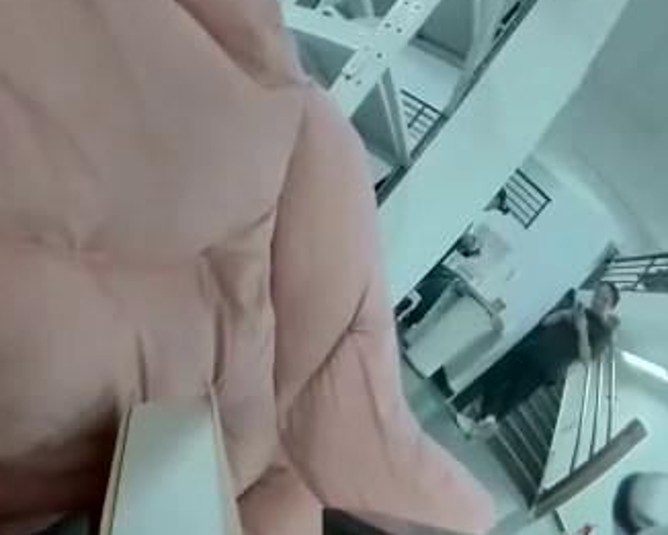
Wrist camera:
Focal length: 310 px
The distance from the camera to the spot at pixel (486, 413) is 2.269 m.
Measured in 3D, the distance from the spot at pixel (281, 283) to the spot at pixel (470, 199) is 0.854 m.
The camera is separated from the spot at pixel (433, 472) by 0.386 m.
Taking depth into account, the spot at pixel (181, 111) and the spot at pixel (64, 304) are 0.111 m apart.
